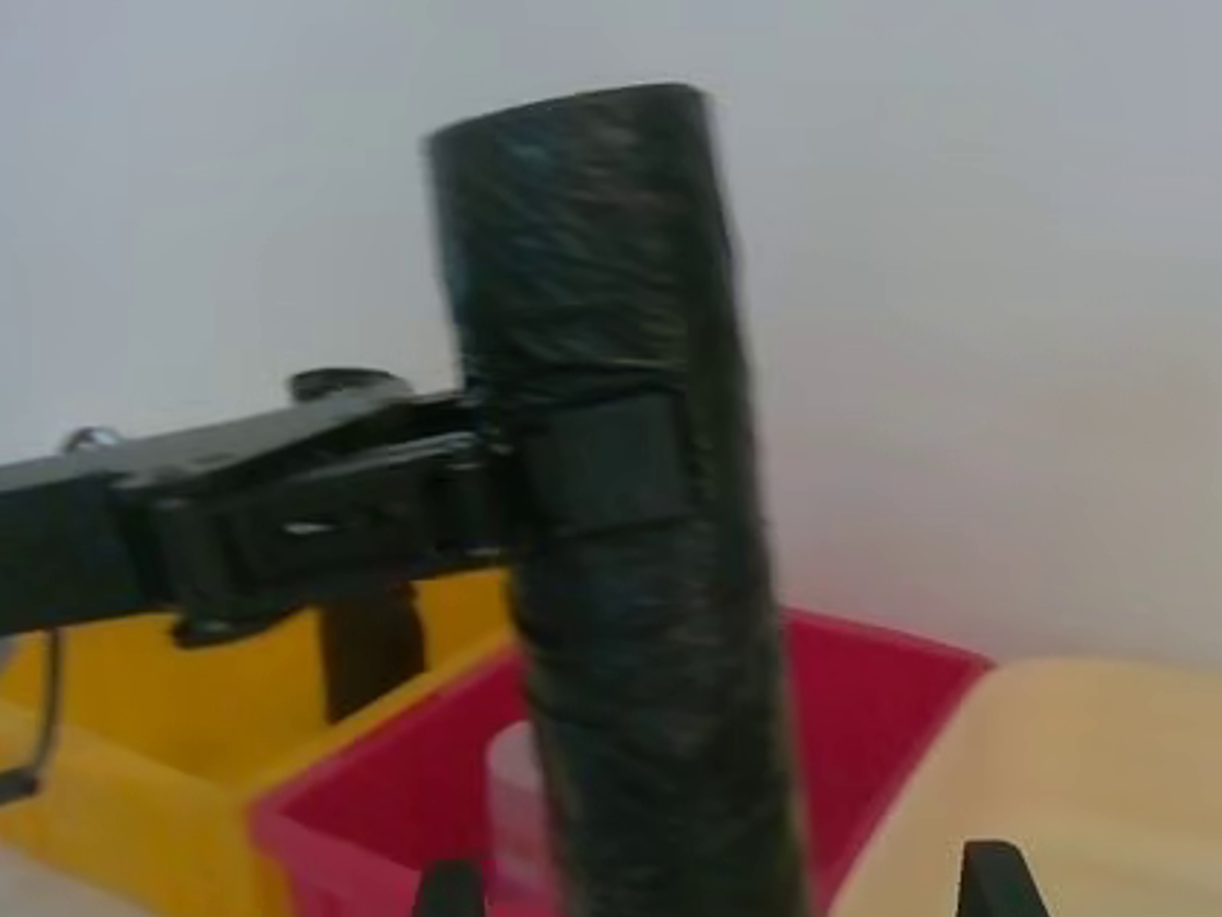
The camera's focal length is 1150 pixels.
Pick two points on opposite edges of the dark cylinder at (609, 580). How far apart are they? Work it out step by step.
Real size: about 3.9 cm
Edge pixels: (511, 595), (767, 556)
Size in the image = sqrt((767 - 511)^2 + (595 - 556)^2) = 259 px
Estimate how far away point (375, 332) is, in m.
0.64
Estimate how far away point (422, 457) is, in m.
0.16
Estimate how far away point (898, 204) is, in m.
0.48
